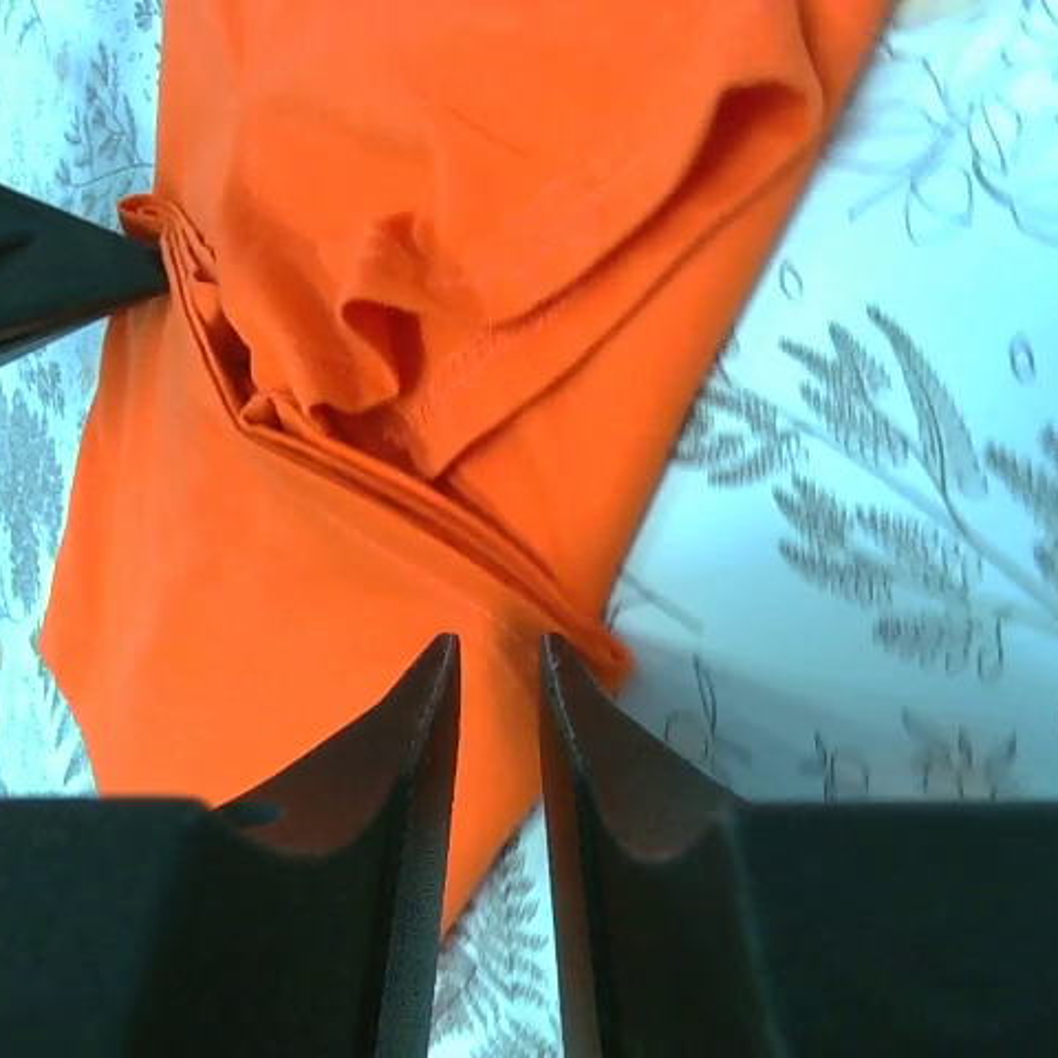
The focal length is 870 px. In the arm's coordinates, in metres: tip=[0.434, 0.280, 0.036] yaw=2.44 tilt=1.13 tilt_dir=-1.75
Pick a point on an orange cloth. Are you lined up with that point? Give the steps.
Orange cloth: at (468, 236)
Spot straight below the gripper: (566, 643)
Offset right in the picture ~ -0.010 m
Offset up in the picture ~ 0.075 m
Picture right, in the arm's axes = (cos(yaw), sin(yaw)) = (cos(2.44), sin(2.44)) = (-0.764, 0.645)
Picture up, in the arm's axes = (-sin(yaw), cos(yaw)) = (-0.645, -0.764)
Move = offset right * picture right + offset up * picture up = -0.010 * (-0.764, 0.645) + 0.075 * (-0.645, -0.764) = (-0.041, -0.064) m
Target = tip + move = (0.434, 0.280) + (-0.041, -0.064) = (0.393, 0.216) m
Length of the move = sqrt((-0.041)**2 + (-0.064)**2) = 0.076 m
Lined up (within 0.02 m)? 0.076 >= 0.02, so no
